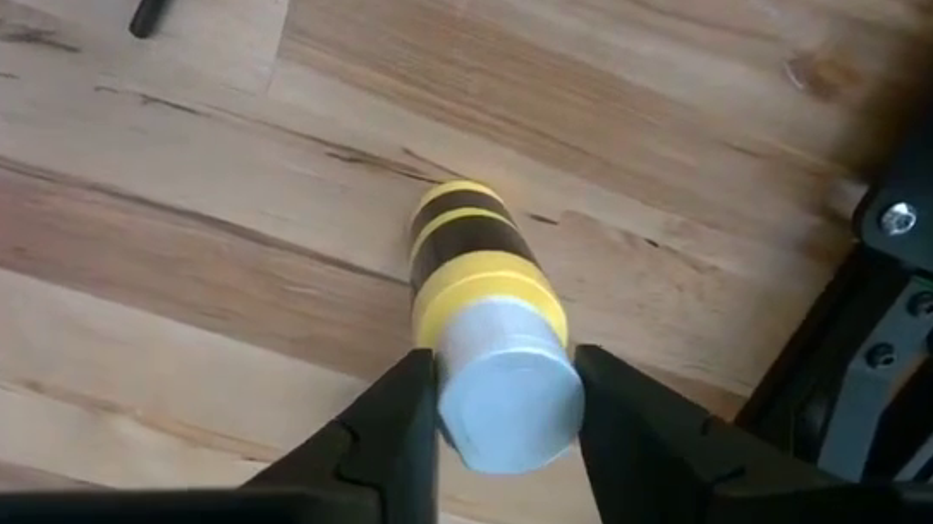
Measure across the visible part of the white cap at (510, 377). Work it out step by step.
Physical span ~ 3.3 cm
Opposite edges: (508, 297), (513, 472)
Span in pixels = sqrt((513 - 508)**2 + (472 - 297)**2) = 175 px
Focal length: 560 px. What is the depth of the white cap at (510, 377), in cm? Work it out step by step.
Depth = focal length * physical span / span in pixels = 560 * 3.3 / 175 = 10.6 cm
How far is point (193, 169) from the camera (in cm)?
18.4
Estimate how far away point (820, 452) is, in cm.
18.7
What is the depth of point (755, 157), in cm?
19.1
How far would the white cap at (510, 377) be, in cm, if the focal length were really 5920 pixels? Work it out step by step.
Depth = focal length * physical span / span in pixels = 5920 * 3.3 / 175 = 111.6 cm
